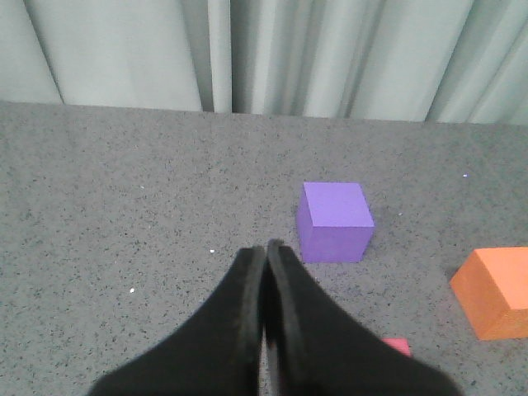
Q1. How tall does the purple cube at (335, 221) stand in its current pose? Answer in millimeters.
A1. 60 mm.

